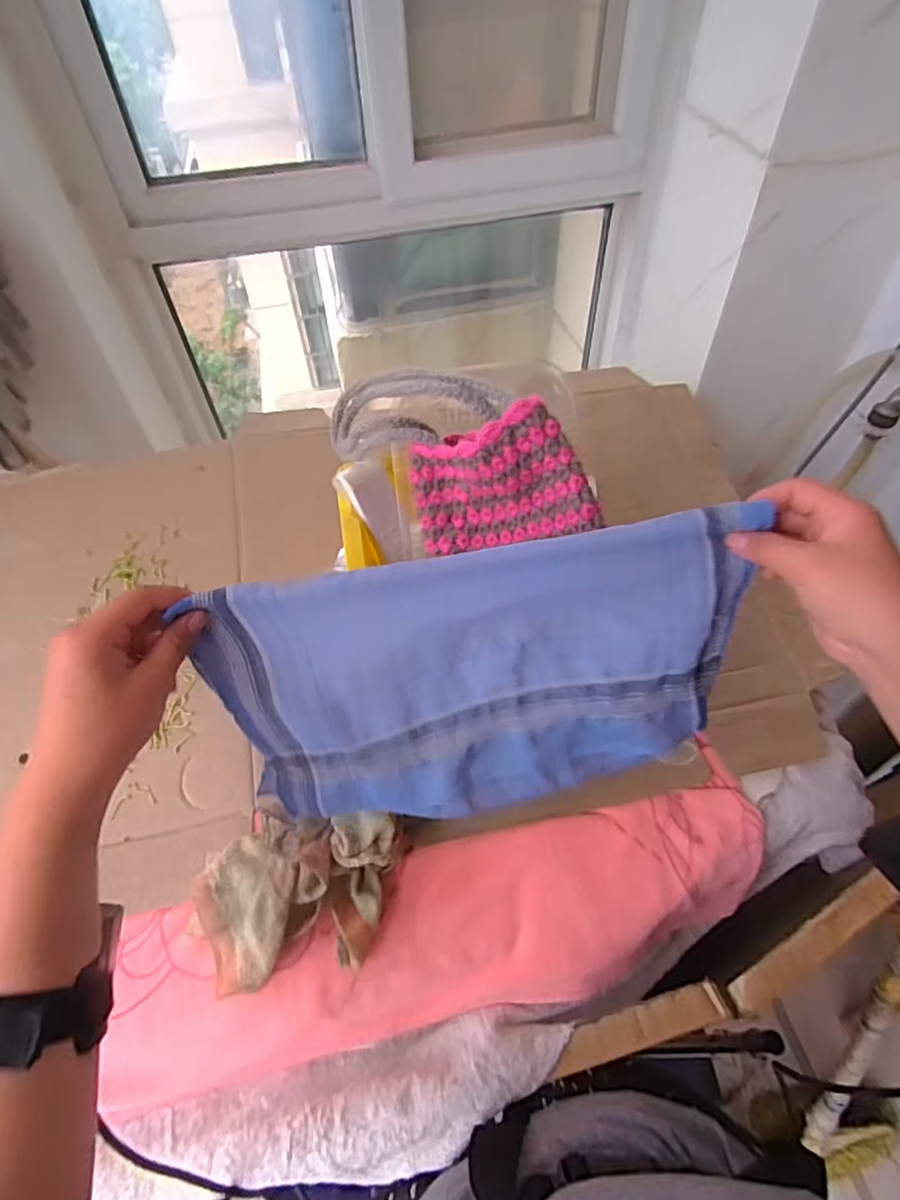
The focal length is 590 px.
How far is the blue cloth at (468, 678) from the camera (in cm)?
37.4
